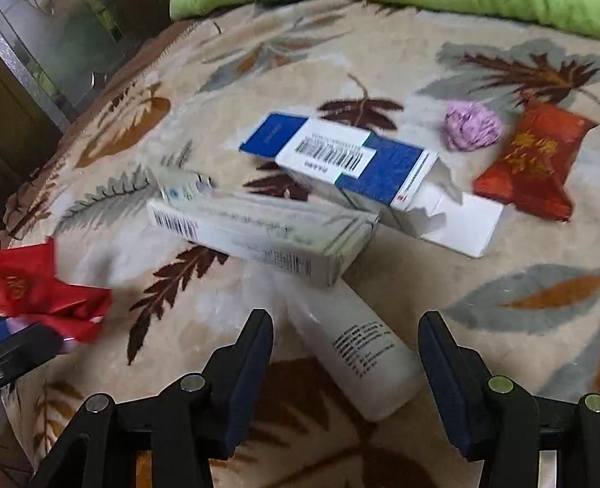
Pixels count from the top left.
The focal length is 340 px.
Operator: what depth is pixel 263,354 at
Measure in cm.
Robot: The camera is 10 centimeters from pixel 263,354.
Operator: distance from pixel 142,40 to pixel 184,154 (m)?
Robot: Straight line: 0.87 meters.
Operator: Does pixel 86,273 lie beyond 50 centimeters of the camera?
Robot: No.
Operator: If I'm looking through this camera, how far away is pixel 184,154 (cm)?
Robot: The depth is 25 centimeters.
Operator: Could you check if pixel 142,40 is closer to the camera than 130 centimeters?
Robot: Yes.
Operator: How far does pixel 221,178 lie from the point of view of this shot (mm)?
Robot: About 222 millimeters.
